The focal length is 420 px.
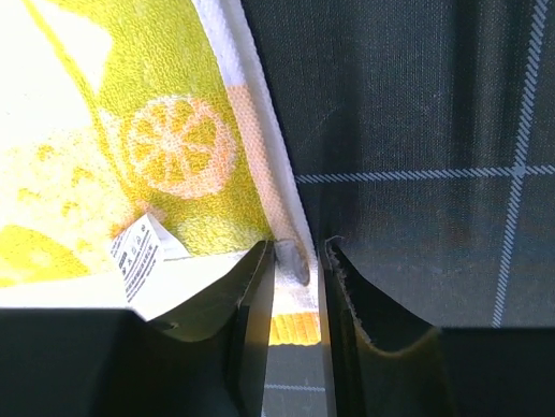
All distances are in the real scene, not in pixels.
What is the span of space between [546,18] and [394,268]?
8.9 centimetres

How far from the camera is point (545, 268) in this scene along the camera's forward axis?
0.14m

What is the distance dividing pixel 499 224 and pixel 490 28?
6.1 cm

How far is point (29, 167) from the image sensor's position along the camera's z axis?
0.501 feet

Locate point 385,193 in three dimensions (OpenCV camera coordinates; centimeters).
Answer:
(3.6, -0.5, 13.6)

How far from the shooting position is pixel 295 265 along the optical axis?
0.15m

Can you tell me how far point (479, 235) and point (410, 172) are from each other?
0.03 meters

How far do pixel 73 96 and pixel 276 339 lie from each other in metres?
0.12

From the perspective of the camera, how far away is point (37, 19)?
12.4 centimetres

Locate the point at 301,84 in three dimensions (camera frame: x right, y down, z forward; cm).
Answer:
(0.7, -3.7, 12.5)

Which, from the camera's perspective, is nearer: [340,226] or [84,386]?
[84,386]

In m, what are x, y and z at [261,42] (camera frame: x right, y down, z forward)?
(-0.005, -0.048, 0.122)

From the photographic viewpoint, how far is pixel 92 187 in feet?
0.50

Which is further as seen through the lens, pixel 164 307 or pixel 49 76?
pixel 164 307

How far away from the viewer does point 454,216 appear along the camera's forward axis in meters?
0.14

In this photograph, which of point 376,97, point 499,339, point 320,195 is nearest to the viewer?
point 499,339

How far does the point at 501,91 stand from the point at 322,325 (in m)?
0.09

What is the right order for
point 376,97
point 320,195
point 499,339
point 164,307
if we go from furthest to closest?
point 164,307, point 320,195, point 376,97, point 499,339

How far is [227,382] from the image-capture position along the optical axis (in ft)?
0.23

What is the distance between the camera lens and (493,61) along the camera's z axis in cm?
11.0

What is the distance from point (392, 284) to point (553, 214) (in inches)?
2.30

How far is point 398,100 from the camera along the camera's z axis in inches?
4.75
